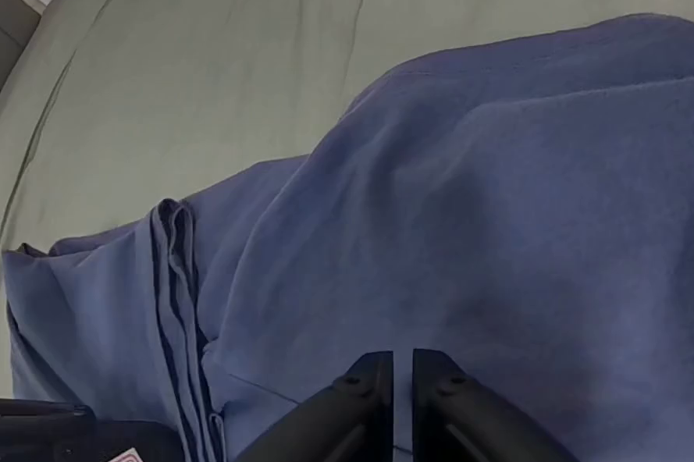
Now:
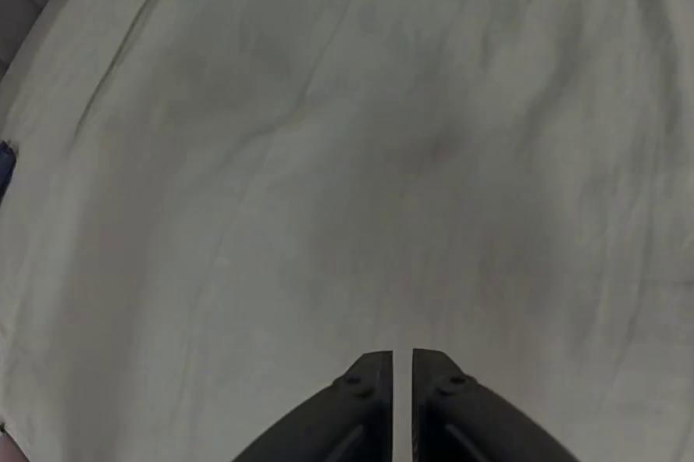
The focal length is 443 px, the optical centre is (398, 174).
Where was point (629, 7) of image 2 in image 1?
[285, 43]
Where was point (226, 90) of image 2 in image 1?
[72, 180]
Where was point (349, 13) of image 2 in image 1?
[134, 107]
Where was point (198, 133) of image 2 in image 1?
[58, 215]
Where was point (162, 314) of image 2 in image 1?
hidden
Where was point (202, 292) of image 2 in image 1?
hidden
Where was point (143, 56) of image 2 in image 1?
[34, 168]
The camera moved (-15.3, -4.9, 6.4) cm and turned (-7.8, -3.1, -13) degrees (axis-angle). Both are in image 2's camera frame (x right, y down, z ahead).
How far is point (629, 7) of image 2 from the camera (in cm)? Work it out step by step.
In image 1: (285, 43)
Lens distortion: too large to triangulate
Depth by eye ~ 19.9 cm
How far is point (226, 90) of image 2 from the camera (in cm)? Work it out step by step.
In image 1: (72, 180)
Lens distortion: too large to triangulate
Depth by eye ~ 28.0 cm
